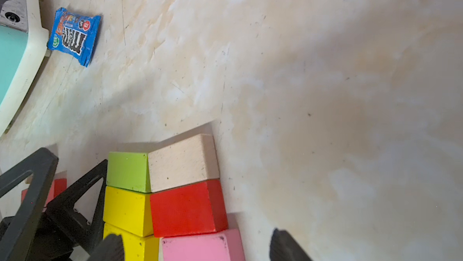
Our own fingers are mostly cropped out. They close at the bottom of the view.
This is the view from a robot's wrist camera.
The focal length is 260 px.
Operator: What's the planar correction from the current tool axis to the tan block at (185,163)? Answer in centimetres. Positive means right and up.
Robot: [-0.9, -4.1]
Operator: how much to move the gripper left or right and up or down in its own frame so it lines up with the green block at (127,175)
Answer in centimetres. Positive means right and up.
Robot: [-6.2, -7.6]
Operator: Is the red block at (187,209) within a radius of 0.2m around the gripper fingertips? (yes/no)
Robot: Yes.
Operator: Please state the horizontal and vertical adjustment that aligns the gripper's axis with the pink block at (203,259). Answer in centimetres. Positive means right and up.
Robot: [0.4, -7.6]
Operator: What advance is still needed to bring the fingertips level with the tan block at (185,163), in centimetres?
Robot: 9.2
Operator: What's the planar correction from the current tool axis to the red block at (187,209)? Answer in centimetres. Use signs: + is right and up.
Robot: [-0.7, -6.1]
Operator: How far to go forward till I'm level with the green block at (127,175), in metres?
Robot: 0.119
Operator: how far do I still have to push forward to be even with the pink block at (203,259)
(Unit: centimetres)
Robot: 4.6
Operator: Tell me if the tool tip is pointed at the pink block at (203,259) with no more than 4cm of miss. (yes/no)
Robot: No.
